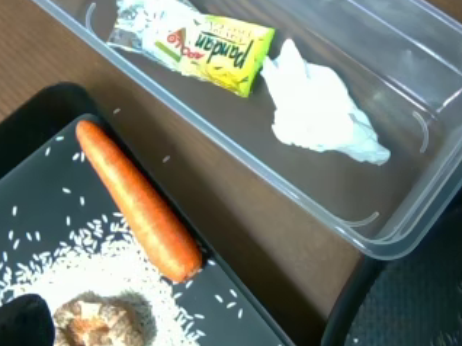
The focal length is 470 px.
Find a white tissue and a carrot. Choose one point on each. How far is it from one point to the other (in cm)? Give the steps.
White tissue: at (321, 122), depth ≈ 31.5 cm
Carrot: at (163, 237), depth ≈ 31.0 cm
Difference in the image plane ≈ 12.9 cm
Depth difference = 31.5 - 31.0 = 0.5 cm
Distance = sqrt(difference in the image plane^2 + depth difference^2) = sqrt(12.9^2 + 0.5^2) = 12.9 cm
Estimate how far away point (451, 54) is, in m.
0.28
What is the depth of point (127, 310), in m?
0.30
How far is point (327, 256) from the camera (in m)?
0.32
